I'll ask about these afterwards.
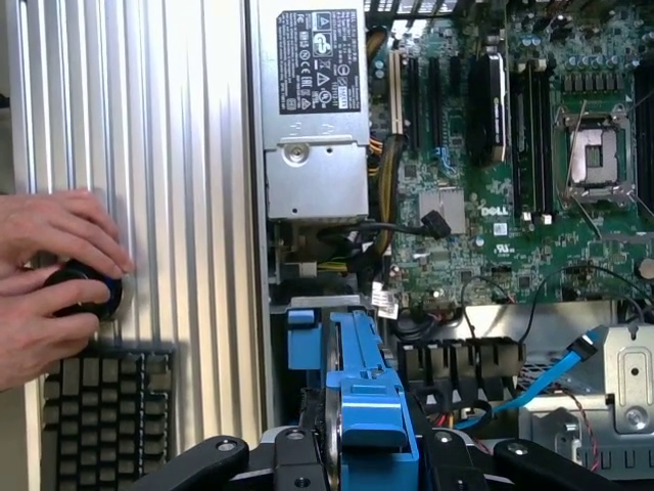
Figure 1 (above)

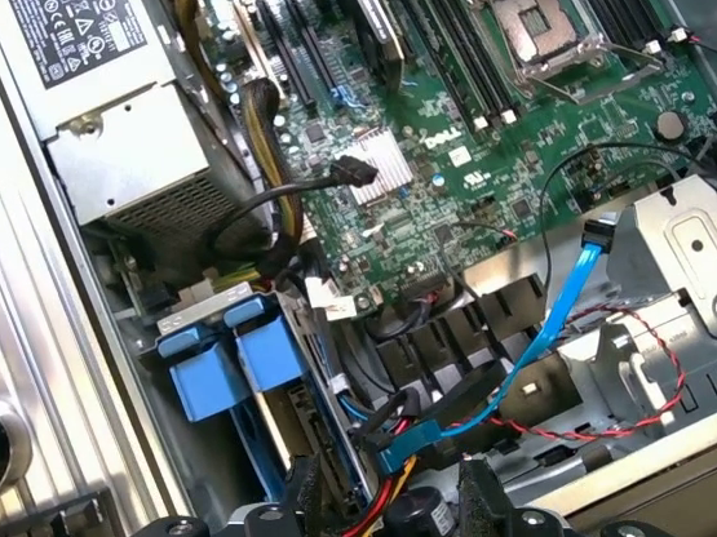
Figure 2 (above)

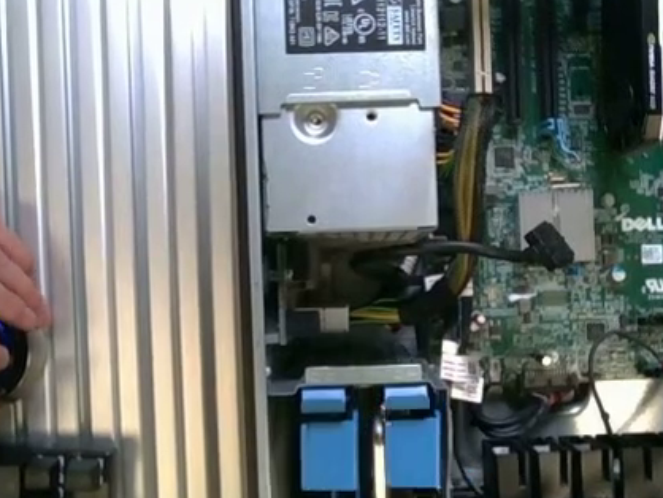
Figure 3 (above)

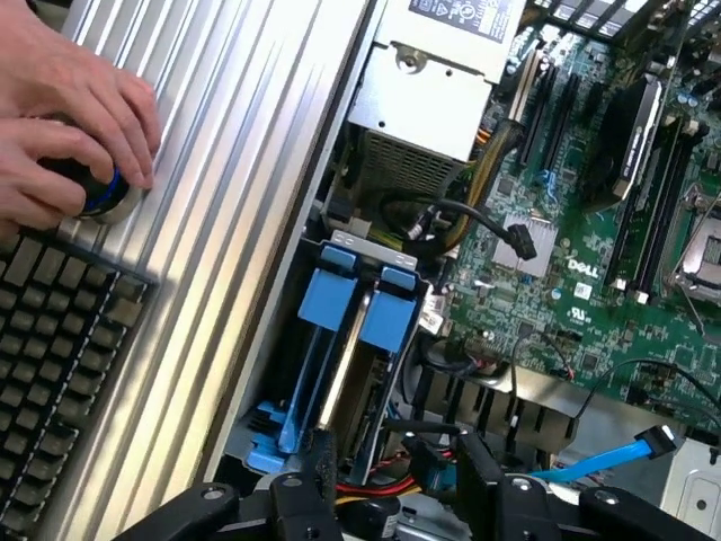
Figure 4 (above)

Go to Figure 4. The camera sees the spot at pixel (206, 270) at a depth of 37.6 centimetres.
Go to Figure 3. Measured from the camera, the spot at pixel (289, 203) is 22.9 centimetres away.
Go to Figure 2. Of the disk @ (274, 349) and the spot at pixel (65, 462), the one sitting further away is the spot at pixel (65, 462).
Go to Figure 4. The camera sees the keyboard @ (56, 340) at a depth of 32.9 centimetres.
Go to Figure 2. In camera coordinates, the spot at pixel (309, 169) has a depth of 37.2 centimetres.
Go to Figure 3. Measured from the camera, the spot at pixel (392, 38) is 22.9 centimetres away.
